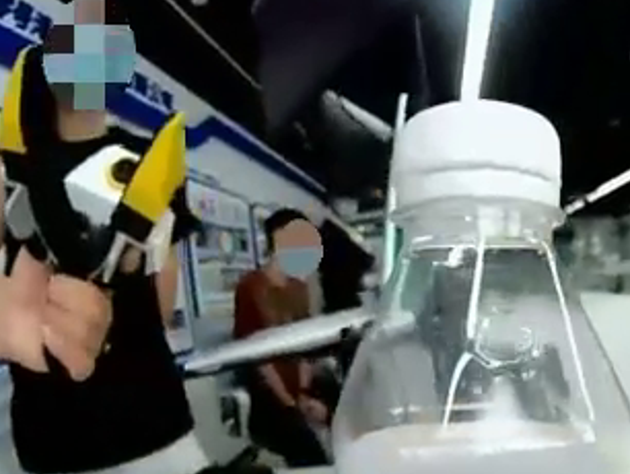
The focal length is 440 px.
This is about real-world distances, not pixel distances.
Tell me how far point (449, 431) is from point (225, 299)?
3201 mm

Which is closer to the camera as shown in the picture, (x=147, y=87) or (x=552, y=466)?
(x=552, y=466)

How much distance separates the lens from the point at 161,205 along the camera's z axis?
7.33 inches

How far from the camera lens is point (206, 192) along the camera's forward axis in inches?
126.29

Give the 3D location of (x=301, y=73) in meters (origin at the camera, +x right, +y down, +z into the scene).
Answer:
(-0.043, -0.287, 0.739)

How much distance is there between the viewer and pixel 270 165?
427.6 cm

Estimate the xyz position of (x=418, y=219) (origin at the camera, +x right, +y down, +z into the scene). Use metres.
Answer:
(0.021, -0.004, 0.086)

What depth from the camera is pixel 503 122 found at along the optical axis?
8.2cm

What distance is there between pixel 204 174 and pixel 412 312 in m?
3.300

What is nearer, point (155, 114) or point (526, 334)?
point (526, 334)

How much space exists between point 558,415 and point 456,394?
0.018 meters

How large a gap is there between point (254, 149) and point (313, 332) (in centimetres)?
368.9

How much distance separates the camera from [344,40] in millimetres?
607

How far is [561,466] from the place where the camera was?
5.3 cm

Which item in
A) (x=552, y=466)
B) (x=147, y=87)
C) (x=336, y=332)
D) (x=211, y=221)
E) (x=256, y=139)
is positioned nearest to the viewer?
(x=552, y=466)

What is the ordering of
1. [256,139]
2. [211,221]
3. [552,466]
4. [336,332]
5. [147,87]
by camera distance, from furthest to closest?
[256,139] → [211,221] → [147,87] → [336,332] → [552,466]

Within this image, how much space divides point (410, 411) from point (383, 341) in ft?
0.051

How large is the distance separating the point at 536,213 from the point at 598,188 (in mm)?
5128

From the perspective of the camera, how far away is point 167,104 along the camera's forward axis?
2810 mm

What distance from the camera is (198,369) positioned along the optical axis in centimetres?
45.2

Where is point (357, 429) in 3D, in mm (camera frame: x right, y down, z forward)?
(6, 33, 71)

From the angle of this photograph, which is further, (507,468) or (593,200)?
(593,200)

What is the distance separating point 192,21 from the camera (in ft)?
9.285
